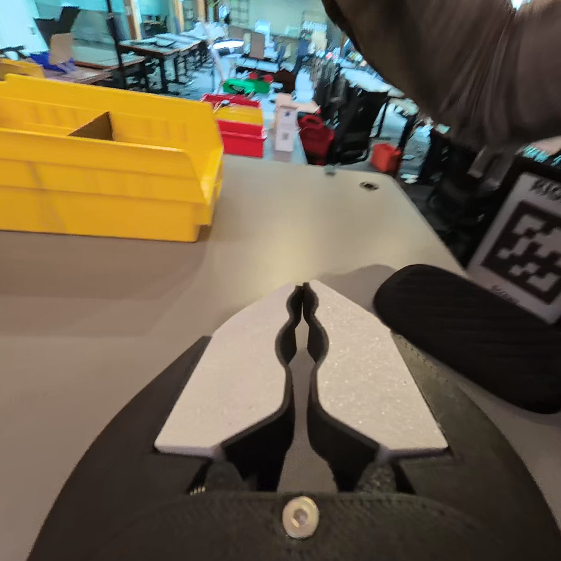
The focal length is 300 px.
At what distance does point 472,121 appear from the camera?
0.33m

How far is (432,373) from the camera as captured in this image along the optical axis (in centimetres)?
7.5

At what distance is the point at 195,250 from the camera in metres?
0.35

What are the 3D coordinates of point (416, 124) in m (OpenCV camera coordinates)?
(1.710, -1.901, 3.786)

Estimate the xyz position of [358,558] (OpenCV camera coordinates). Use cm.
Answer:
(1.2, 4.1, 4.0)

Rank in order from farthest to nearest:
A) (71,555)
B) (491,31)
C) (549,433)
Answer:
(491,31), (549,433), (71,555)

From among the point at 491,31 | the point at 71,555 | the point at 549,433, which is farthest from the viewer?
the point at 491,31

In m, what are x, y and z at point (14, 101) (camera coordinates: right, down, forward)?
(-0.338, -0.225, 0.440)

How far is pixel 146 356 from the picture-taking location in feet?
0.76

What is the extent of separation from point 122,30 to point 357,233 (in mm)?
7152

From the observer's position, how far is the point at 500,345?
0.806 ft

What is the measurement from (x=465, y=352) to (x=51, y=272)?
379 mm

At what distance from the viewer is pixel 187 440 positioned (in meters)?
0.06

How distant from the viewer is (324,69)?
339.2 centimetres

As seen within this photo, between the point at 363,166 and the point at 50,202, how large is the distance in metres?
4.82

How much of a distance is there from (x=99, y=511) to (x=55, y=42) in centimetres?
392.7

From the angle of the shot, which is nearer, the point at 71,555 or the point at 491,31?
the point at 71,555

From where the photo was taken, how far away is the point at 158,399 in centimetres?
7.4

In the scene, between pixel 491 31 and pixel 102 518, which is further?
pixel 491 31

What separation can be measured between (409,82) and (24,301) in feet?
1.39

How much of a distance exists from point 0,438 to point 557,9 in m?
0.52

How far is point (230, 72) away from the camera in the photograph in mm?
3895

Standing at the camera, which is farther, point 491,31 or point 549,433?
point 491,31
